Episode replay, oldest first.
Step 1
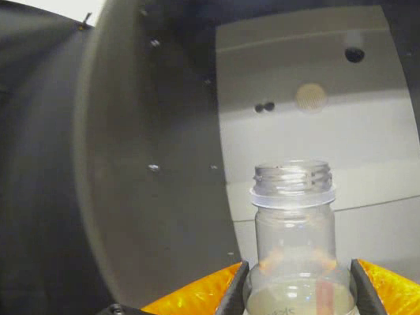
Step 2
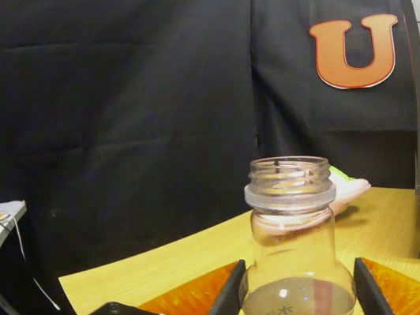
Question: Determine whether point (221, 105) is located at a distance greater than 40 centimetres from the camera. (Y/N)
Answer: Y

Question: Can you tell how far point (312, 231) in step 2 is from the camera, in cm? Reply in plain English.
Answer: I'd say 9.0 centimetres.

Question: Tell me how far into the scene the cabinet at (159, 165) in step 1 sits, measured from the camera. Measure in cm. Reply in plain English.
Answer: Depth: 26.8 centimetres.

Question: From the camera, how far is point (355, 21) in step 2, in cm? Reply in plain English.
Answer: 58.8 centimetres from the camera.

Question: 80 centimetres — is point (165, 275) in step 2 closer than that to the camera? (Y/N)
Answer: Y

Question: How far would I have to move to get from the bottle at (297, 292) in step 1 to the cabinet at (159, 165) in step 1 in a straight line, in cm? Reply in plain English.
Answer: It's about 20.4 centimetres.

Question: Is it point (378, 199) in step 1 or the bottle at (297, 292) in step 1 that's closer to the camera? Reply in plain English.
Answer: Closer: the bottle at (297, 292) in step 1

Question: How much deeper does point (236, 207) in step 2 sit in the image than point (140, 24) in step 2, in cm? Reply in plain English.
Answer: by 16.9 centimetres

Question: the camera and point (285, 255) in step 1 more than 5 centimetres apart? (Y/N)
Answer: Y

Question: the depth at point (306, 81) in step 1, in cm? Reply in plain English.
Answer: Its depth is about 38.9 centimetres.

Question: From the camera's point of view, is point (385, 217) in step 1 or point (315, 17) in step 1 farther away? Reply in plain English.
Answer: It would be point (315, 17) in step 1.

